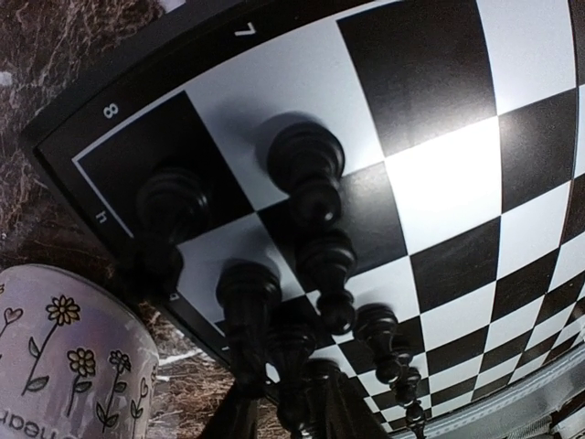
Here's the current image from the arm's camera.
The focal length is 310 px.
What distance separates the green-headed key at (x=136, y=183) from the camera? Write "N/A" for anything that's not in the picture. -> N/A
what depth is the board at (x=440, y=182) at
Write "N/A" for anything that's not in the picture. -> about 0.070 metres
